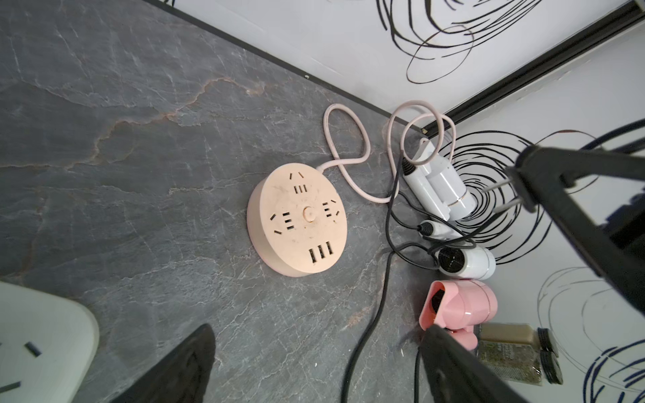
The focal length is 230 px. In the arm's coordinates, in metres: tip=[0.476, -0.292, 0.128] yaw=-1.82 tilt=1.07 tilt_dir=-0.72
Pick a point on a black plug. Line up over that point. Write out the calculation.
Black plug: pixel (523, 190)
Where the gripper would land: (223, 324)
Offset right in the picture: about 0.095 m
Offset up in the picture: about 0.066 m
Picture right, in the arm's axes = (cos(yaw), sin(yaw)) = (cos(-1.82), sin(-1.82)) = (-0.247, -0.969)
Picture up, in the arm's axes = (-sin(yaw), cos(yaw)) = (0.969, -0.247)
Move = offset right * picture right + offset up * picture up = 0.095 * (-0.247, -0.969) + 0.066 * (0.969, -0.247) = (0.040, -0.108) m
Goal = tip + move = (0.476, -0.292) + (0.040, -0.108) = (0.516, -0.400) m
Distance to move = sqrt(0.040^2 + (-0.108)^2) = 0.115 m
Lined up to begin with (within 0.02 m)? 0.115 >= 0.02, so no
